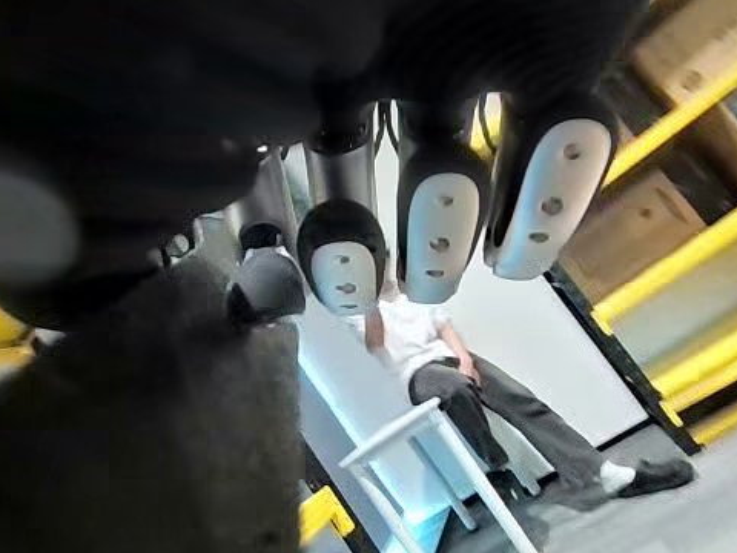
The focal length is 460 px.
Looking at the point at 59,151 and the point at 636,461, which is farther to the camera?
the point at 636,461

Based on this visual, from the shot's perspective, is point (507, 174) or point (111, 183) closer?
point (111, 183)

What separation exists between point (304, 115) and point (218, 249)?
10.7cm

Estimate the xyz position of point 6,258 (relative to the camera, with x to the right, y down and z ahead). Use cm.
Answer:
(-4.7, -0.2, 6.3)

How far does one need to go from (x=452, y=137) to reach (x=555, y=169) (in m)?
0.018

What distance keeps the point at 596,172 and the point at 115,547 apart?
11.0 centimetres

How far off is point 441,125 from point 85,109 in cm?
5.1

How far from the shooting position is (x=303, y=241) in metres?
0.098

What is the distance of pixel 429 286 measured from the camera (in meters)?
0.121

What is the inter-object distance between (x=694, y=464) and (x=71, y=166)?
1.812 metres

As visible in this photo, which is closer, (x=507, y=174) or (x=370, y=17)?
(x=370, y=17)

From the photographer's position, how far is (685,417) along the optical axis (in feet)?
4.959

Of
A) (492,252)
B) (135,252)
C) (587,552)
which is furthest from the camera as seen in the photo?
(587,552)

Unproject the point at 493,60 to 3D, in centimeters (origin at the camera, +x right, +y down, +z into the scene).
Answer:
(1.6, -2.7, 6.1)

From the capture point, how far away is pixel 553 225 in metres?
0.090

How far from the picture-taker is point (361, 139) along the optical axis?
83 millimetres

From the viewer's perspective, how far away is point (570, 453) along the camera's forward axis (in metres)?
1.486

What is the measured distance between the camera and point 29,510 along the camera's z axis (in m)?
0.076

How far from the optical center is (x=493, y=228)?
9.9cm

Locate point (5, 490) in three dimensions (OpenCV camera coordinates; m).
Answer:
(-0.061, 0.036, 0.076)

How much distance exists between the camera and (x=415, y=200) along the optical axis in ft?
0.288

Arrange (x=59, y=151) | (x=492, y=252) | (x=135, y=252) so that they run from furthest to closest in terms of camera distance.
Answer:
(x=492, y=252), (x=135, y=252), (x=59, y=151)
